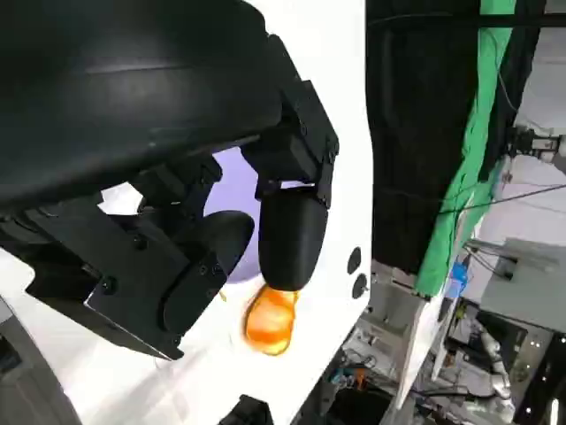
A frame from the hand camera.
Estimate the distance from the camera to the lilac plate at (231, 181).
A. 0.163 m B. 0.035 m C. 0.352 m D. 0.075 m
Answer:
C.
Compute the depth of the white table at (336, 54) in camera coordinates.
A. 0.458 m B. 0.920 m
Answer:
A.
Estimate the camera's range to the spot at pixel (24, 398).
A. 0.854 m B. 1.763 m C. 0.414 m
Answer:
A.
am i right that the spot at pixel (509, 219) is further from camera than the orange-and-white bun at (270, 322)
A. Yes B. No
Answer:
A.
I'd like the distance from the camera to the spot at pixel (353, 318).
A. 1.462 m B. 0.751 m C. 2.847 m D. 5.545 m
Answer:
B.
